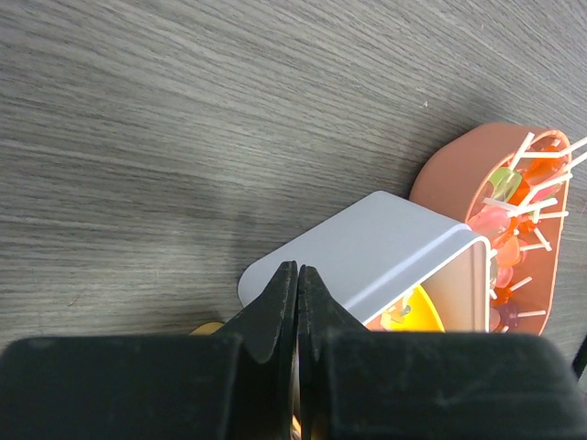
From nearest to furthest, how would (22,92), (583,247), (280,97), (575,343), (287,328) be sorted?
(287,328) < (22,92) < (280,97) < (583,247) < (575,343)

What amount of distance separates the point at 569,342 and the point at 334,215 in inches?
18.79

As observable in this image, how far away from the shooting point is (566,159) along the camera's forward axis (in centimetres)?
20.2

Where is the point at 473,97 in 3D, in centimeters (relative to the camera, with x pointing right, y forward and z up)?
(10.5, 22.8, 7.1)

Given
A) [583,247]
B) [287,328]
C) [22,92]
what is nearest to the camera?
[287,328]

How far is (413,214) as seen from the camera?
0.182 meters

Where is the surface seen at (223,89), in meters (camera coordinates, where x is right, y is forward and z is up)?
(-0.026, 0.149, 0.049)

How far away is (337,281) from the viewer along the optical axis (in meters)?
0.156

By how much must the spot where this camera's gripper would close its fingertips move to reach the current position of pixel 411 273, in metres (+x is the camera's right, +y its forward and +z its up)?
(0.045, 0.003, -0.002)

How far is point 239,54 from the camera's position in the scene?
14.8cm

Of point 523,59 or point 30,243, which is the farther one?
point 523,59

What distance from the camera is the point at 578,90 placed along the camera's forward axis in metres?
0.290

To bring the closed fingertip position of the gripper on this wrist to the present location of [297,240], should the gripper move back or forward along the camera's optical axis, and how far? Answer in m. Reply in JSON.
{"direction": "forward", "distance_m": 0.041}

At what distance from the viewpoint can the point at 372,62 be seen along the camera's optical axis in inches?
7.13

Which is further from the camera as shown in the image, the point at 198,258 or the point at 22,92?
the point at 198,258

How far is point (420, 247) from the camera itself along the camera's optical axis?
161 millimetres

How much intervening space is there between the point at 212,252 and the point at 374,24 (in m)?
0.123

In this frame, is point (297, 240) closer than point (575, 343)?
Yes

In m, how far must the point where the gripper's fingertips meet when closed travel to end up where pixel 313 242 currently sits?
0.037

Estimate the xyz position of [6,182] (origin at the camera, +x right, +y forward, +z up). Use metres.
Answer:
(-0.088, 0.123, 0.011)

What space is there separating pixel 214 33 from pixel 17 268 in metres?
0.104

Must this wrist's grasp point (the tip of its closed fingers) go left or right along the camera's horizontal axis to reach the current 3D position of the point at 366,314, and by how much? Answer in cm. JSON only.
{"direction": "right", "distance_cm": 2.5}

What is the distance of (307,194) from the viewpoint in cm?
18.7

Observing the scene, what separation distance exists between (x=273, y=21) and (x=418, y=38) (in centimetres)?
8.0

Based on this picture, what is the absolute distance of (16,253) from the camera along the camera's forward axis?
13.1 centimetres

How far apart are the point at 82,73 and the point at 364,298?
12.1 cm
